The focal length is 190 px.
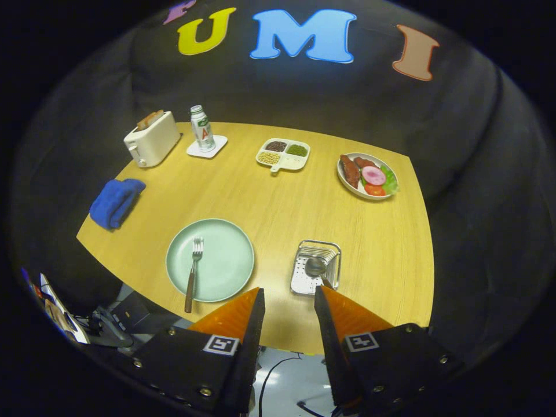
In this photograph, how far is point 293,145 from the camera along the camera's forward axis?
620 millimetres

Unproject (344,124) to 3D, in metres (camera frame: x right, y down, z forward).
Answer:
(0.245, -0.364, 0.612)

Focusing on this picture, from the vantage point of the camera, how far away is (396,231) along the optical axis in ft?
1.35

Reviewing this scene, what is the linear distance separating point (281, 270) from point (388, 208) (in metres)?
0.34

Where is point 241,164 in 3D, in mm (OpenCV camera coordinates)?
(-115, -162, 582)

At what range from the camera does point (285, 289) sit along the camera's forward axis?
1.146 ft

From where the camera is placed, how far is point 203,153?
0.61 meters

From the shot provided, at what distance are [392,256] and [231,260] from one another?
366 millimetres

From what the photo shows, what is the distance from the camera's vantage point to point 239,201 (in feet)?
1.60

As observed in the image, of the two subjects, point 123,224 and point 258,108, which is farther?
point 258,108

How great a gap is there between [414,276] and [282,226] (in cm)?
35.6

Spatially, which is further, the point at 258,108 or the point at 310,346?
the point at 258,108

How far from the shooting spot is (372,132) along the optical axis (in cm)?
59.6

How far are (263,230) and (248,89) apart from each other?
609 mm

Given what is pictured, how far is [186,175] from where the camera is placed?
55.9 cm

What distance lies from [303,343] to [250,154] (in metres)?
0.63

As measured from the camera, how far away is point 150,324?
0.62 metres

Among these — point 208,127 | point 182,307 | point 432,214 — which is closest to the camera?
point 182,307

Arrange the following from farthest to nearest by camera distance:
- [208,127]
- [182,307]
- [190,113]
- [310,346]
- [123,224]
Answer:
[190,113] > [208,127] > [123,224] > [182,307] > [310,346]

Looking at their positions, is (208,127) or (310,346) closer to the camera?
(310,346)

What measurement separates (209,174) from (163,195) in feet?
0.55

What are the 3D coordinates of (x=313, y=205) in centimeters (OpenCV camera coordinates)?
(8.9, -0.8, 47.5)

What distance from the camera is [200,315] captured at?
307 millimetres
